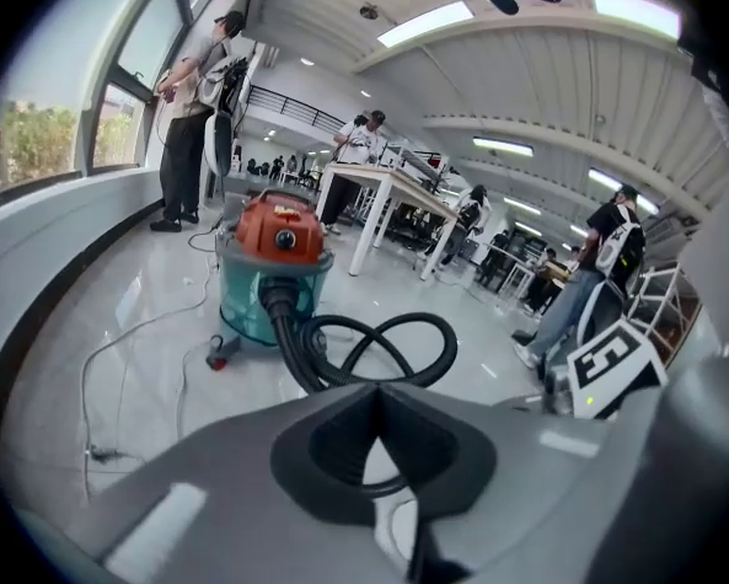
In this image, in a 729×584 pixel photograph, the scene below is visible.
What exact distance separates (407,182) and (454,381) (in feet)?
3.721

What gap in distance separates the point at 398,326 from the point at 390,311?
12.5 cm

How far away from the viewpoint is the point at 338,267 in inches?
52.50

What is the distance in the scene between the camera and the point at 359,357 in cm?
62.5

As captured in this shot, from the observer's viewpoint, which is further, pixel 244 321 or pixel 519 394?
pixel 519 394

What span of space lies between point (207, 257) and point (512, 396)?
5.685 feet

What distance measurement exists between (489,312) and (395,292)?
119.0 centimetres

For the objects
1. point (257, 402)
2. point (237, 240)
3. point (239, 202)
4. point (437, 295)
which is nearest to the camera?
point (237, 240)

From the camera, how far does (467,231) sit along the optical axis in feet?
7.768

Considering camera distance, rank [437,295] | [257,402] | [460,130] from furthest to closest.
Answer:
[460,130] → [437,295] → [257,402]

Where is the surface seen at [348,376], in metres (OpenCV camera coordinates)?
(-0.031, 0.160, 0.332)

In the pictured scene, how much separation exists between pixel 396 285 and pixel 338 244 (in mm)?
840

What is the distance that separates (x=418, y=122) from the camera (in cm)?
304.1

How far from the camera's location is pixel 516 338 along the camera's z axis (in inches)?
52.61

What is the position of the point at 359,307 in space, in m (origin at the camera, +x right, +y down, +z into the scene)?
(-0.026, 0.083, 0.958)

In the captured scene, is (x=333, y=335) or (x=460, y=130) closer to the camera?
(x=333, y=335)

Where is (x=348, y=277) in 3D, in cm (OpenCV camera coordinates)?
(-10.7, -9.9, 124.2)

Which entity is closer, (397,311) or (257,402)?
(257,402)

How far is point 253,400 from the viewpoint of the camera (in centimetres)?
39.7

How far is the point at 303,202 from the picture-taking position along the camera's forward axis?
0.485 meters

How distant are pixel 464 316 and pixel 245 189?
339.7 cm

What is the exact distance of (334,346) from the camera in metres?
0.668

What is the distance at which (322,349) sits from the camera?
0.540 meters
